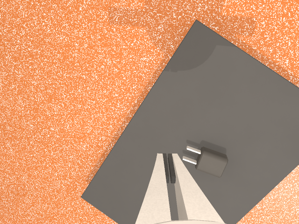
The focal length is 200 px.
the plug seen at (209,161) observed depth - 205 millimetres
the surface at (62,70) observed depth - 257 millimetres
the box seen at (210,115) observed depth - 210 millimetres
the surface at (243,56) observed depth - 191 millimetres
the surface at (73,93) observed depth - 262 millimetres
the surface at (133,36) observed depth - 231 millimetres
